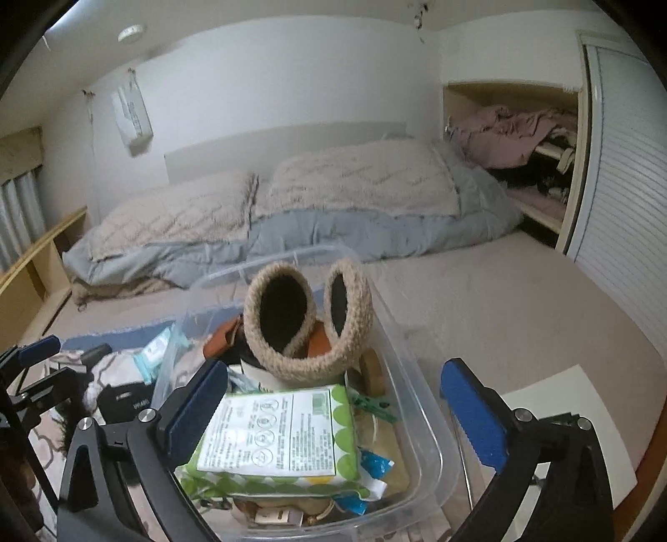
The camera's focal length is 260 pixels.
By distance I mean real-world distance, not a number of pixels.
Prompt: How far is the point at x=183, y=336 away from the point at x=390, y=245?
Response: 24.6 inches

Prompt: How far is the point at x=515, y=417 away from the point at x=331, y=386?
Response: 7.7 inches

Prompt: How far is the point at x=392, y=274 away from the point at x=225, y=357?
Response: 19.6 inches

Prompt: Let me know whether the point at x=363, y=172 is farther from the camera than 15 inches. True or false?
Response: true

